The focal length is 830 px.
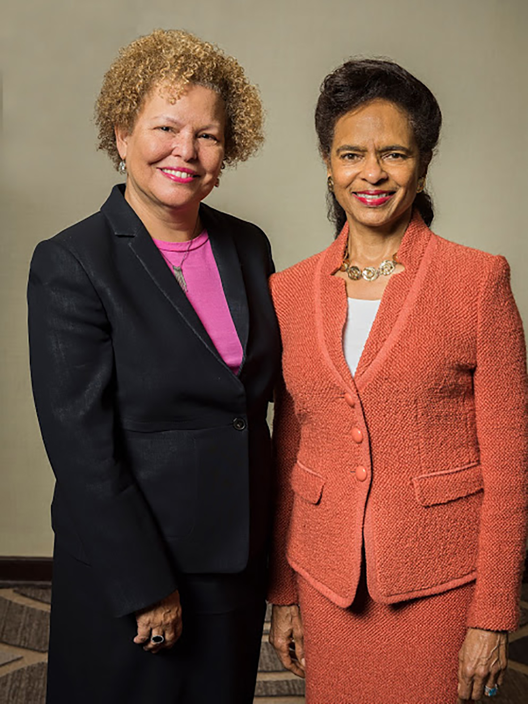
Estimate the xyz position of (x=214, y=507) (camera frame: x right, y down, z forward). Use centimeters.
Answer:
(-10, 32, 173)

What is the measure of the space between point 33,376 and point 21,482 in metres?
2.14

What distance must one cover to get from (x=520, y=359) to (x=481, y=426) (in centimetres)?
15

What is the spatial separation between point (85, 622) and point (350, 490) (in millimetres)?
649

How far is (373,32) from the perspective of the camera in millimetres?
3346

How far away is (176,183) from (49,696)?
1.20 metres

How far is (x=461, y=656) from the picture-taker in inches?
64.9

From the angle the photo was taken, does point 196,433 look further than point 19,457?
No

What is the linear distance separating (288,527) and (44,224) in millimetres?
2044

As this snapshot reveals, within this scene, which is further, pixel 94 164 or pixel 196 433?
pixel 94 164

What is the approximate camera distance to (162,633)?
5.61ft

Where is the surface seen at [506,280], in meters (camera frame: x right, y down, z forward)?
(0.47, -0.14, 1.60)

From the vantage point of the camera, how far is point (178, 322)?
1.70 meters

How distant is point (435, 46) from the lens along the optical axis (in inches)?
133

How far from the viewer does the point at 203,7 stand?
3.30m

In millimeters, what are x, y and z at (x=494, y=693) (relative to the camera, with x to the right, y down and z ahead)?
(460, 682, 1659)

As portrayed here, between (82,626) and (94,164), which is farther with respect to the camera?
(94,164)

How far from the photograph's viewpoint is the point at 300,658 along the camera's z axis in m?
1.95

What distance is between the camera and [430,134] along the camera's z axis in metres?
1.72

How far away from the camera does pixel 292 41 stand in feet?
11.0

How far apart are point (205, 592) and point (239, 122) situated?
1.04 metres
